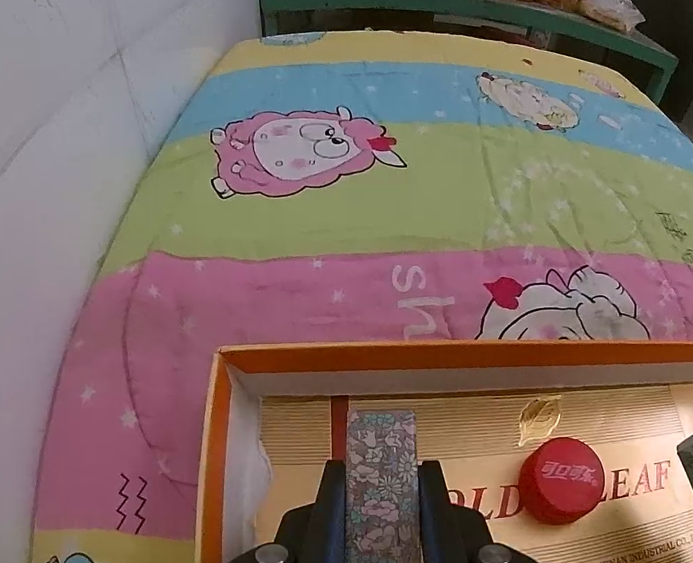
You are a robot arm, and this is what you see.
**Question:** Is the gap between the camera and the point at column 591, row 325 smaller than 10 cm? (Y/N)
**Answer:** N

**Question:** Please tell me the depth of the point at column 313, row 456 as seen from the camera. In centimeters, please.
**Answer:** 13.4 cm

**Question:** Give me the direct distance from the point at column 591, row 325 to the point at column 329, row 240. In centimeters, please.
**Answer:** 12.9 cm

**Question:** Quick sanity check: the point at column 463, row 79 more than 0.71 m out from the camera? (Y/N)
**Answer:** N

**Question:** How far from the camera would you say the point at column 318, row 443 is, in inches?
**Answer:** 5.4 in

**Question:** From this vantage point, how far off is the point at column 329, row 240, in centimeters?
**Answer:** 20.6 cm

